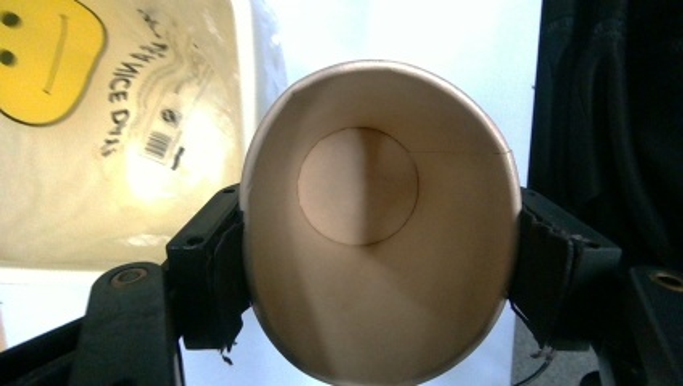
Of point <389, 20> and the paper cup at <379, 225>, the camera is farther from point <389, 20>.
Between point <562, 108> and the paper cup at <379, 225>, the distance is 23.6cm.
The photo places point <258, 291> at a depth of 7.9cm.
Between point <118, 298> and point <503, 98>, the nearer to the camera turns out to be point <118, 298>.
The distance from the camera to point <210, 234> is 7.0cm.
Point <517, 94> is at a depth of 29.8cm.
